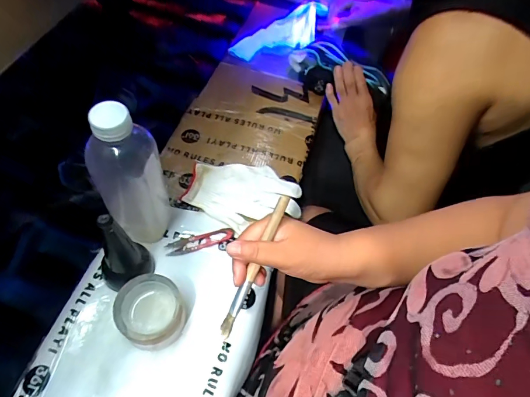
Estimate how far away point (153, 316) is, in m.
0.457
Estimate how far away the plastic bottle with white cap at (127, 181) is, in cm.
48.5
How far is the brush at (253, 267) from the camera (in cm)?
37.3
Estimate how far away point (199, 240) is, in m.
0.559
